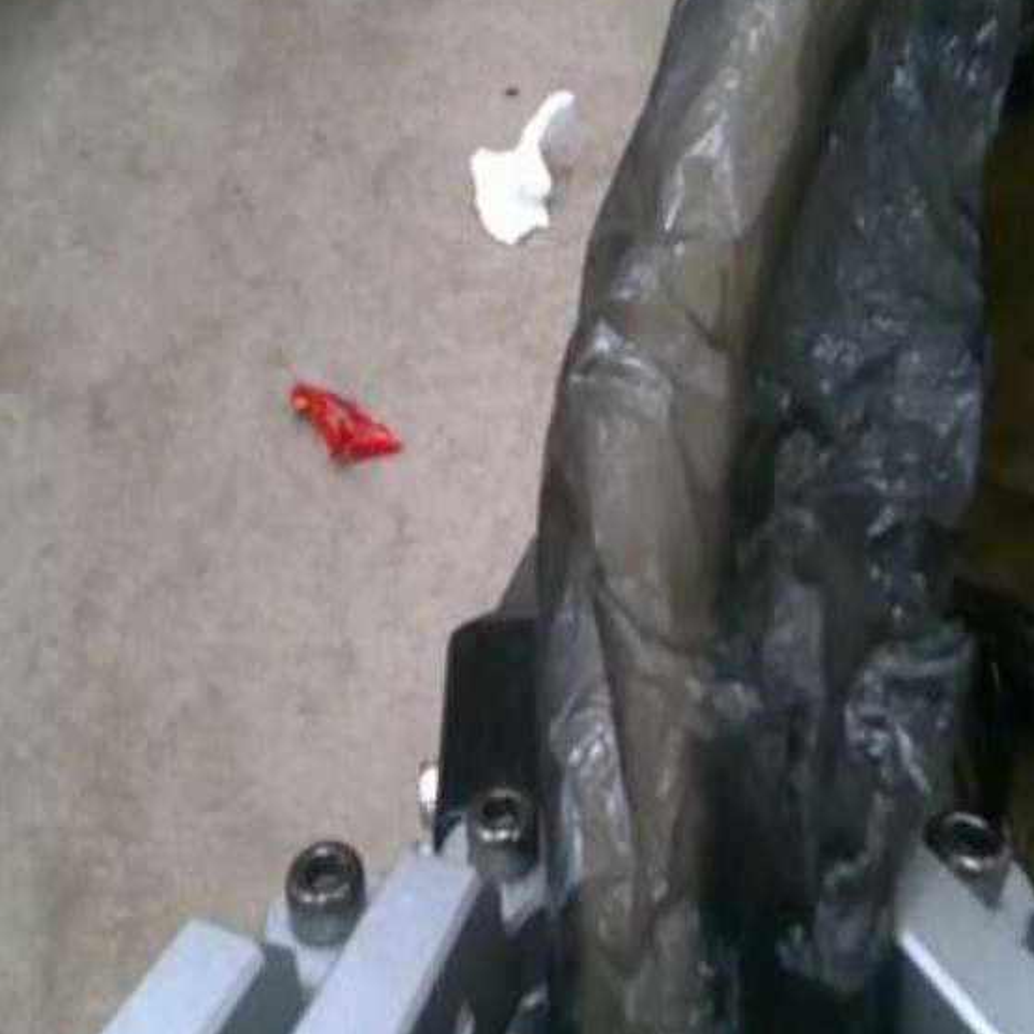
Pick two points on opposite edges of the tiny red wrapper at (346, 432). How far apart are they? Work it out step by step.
True size ≈ 7.6 cm
Edges: (291, 391), (378, 456)
Size in the image = sqrt((378 - 291)^2 + (456 - 391)^2) = 109 px
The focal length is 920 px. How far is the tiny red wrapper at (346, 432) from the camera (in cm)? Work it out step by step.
Depth = focal length * true size / size in the image = 920 * 7.6 / 109 = 64.1 cm
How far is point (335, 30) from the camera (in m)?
0.89
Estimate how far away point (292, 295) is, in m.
0.72
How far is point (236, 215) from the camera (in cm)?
76.5
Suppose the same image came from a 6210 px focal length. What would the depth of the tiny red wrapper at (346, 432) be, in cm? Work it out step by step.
Depth = focal length * true size / size in the image = 6210 * 7.6 / 109 = 433.0 cm
